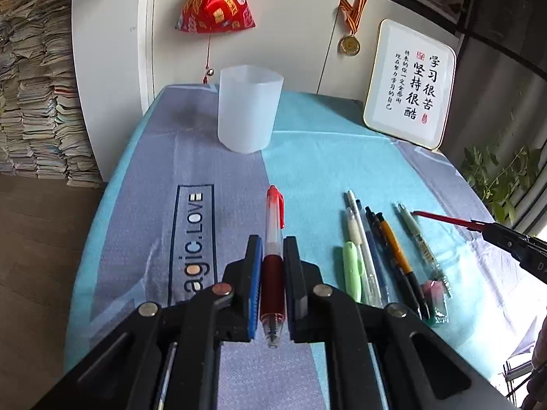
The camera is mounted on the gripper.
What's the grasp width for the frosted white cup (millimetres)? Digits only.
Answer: 70
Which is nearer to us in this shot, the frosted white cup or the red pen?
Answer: red pen
